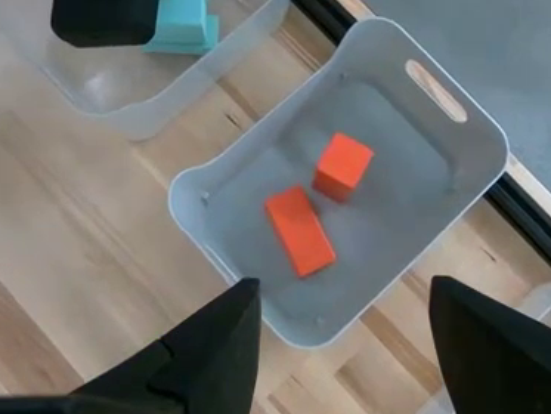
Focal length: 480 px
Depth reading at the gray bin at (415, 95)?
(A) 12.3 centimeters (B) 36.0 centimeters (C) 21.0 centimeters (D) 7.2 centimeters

B

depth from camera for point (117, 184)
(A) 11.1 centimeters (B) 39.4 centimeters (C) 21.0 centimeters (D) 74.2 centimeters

B

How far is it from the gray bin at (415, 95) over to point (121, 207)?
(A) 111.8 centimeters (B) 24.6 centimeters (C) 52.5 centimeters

B

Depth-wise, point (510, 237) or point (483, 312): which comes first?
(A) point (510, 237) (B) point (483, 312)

B

